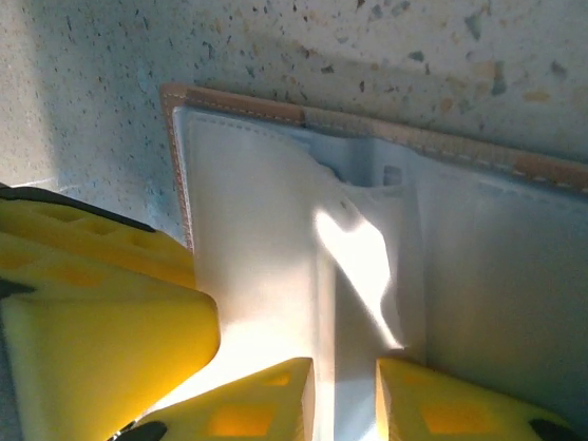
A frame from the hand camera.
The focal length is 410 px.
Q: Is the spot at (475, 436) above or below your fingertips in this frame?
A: below
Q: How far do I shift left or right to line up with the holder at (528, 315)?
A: right: 2.8cm
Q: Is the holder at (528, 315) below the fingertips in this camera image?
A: no
